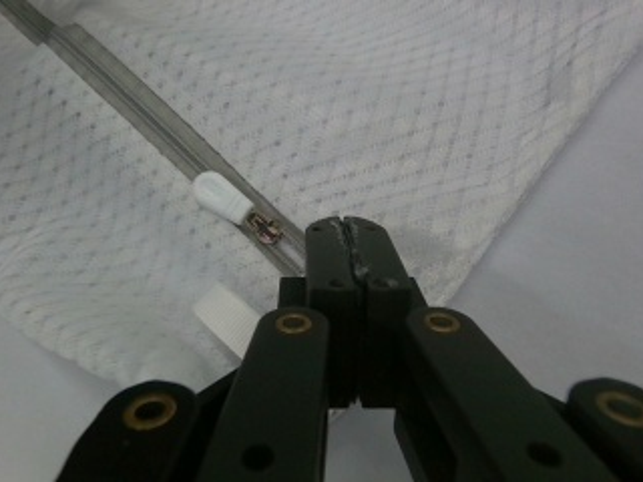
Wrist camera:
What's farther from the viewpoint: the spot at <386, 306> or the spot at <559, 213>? the spot at <559, 213>
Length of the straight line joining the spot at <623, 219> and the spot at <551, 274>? approximately 1.0 inches
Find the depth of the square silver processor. no square silver processor visible
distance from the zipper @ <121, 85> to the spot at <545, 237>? approximately 5.8 inches
